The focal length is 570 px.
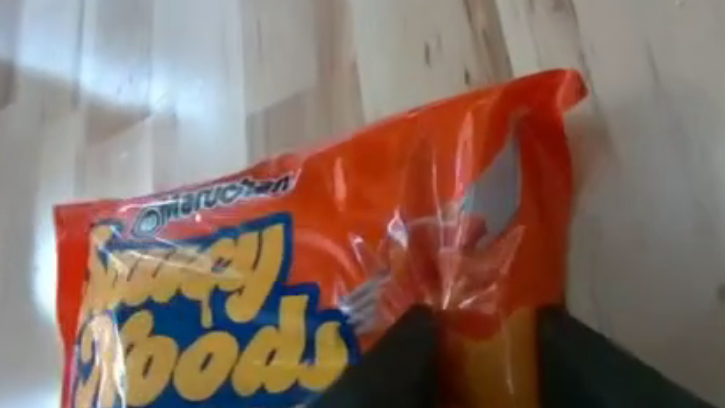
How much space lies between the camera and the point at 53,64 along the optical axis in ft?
0.823

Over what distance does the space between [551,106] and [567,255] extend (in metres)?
0.031

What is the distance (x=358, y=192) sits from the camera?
0.111 metres

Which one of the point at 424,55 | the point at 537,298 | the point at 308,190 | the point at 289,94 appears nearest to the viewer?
the point at 537,298

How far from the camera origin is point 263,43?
0.608 feet

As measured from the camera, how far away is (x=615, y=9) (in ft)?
0.408

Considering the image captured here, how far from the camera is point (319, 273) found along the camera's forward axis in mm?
109

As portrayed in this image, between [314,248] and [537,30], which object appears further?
[537,30]

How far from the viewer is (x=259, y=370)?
108mm

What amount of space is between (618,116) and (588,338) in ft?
0.179

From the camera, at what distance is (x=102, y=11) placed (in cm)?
24.1

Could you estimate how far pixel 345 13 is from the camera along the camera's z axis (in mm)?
169

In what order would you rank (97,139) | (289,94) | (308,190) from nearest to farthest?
(308,190), (289,94), (97,139)

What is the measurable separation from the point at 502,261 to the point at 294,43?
0.110 meters

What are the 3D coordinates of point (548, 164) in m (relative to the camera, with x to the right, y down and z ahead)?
(0.036, -0.008, 0.107)

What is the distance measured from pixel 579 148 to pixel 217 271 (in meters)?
0.081

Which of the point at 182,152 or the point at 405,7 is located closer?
the point at 405,7

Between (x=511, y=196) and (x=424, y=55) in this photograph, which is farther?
(x=424, y=55)

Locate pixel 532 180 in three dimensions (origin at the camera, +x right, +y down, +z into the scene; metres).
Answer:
(0.031, -0.004, 0.101)

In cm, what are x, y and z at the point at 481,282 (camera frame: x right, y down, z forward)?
(2.0, 1.3, 9.5)

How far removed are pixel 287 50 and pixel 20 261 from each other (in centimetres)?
13.4

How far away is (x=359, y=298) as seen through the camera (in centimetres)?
10.4

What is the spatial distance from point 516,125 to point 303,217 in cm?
4.5
